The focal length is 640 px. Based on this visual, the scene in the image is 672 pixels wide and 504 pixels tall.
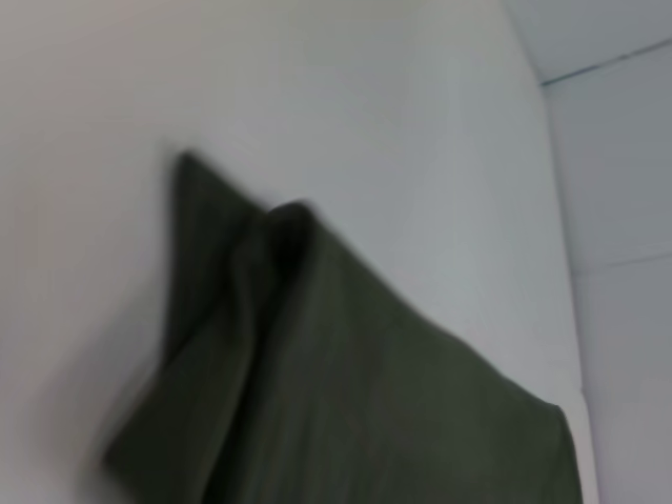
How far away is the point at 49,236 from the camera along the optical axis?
21.0 centimetres

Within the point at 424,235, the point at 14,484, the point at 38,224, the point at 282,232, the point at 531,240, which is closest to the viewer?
the point at 14,484

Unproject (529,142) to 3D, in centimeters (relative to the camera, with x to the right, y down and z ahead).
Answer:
(29.0, -16.4, 97.1)

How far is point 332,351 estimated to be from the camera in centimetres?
29.0

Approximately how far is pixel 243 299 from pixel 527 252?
608 millimetres

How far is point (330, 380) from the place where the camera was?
0.290m

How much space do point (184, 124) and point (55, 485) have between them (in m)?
0.158

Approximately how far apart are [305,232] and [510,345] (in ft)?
1.356

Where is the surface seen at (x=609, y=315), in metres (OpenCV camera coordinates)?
(0.391, 0.090, 0.929)

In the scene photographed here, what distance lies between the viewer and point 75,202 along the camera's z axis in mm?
222

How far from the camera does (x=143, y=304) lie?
0.780ft

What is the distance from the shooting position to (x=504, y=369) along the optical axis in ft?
1.973

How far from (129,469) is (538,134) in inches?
38.49

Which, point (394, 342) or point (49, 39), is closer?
point (49, 39)

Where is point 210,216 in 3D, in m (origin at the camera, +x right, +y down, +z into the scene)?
(-0.054, -0.016, 0.278)

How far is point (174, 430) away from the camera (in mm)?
204

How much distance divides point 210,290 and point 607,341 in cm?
78.7

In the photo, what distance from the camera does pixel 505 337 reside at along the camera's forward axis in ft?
2.065

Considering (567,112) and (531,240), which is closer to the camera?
(531,240)

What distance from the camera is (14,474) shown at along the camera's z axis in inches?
7.11

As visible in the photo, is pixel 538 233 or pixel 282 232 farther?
pixel 538 233

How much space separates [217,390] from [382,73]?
1.186ft

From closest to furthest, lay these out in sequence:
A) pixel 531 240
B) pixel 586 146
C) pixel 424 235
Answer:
pixel 424 235 < pixel 531 240 < pixel 586 146
